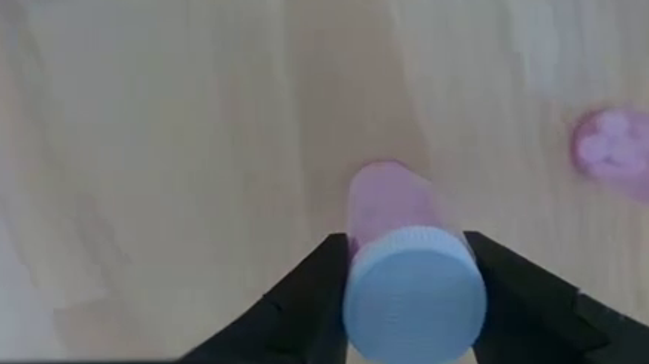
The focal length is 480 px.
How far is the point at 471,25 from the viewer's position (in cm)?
13.7

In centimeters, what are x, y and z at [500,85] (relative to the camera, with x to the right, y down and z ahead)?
(5.2, -2.9, 14.0)

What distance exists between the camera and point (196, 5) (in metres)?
0.14

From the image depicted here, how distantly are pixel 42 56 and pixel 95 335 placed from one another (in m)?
0.09

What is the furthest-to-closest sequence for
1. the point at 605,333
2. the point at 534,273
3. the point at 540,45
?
the point at 540,45 > the point at 534,273 > the point at 605,333

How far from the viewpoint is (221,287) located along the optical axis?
0.507ft

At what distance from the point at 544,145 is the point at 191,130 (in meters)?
0.11

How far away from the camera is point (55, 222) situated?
0.15 m

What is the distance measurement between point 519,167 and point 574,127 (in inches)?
0.81

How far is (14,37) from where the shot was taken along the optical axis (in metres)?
0.14

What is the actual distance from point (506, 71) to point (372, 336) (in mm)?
92

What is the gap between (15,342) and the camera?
0.16 meters

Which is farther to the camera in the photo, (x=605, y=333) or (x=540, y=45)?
(x=540, y=45)

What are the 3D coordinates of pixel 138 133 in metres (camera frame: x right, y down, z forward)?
(-0.053, -0.014, 0.144)

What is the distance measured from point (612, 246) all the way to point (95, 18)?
17.0 centimetres

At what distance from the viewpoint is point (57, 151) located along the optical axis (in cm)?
14.6

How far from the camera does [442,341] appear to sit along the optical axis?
86 millimetres

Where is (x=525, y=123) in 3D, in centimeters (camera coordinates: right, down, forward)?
(6.1, -1.8, 14.3)

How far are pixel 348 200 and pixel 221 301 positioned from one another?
0.05 metres

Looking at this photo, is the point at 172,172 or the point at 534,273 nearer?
the point at 534,273

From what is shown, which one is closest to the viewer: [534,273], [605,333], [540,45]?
[605,333]

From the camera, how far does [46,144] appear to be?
14.6 centimetres

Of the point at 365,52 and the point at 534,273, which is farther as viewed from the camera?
the point at 365,52
